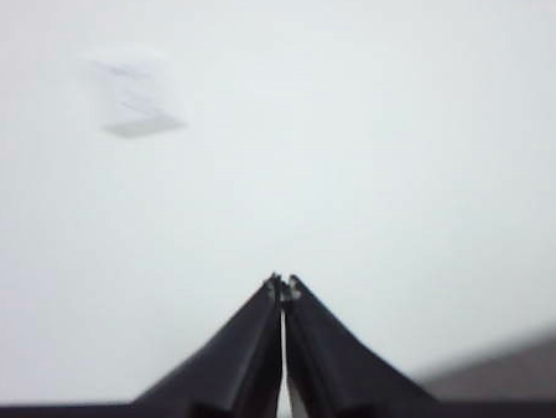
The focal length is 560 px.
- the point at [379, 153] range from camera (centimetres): 82.1
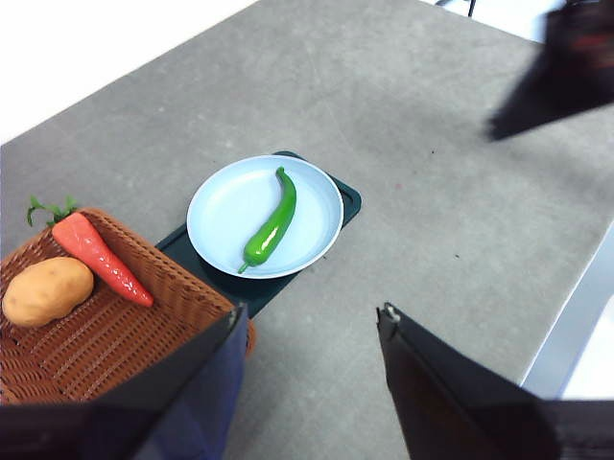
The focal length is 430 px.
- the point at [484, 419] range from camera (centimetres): 7.0
